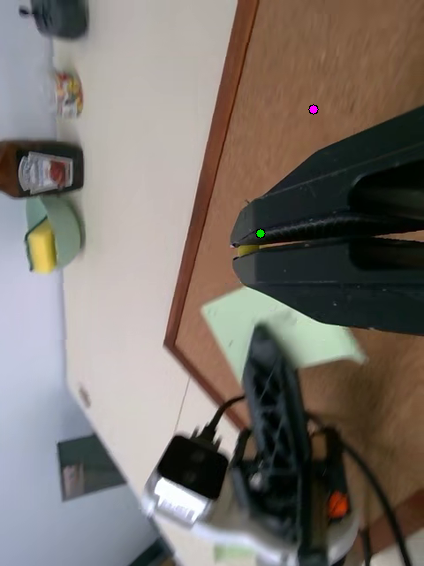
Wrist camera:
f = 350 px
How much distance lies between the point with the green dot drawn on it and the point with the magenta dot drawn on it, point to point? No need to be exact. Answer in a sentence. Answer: The Euclidean distance from the point with the green dot drawn on it to the point with the magenta dot drawn on it measures 19 centimeters.
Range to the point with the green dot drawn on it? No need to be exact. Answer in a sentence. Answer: From the lens, the point with the green dot drawn on it is about 8 centimeters away.
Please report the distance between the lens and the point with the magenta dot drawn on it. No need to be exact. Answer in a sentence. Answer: The distance between the lens and the point with the magenta dot drawn on it is 22 centimeters.
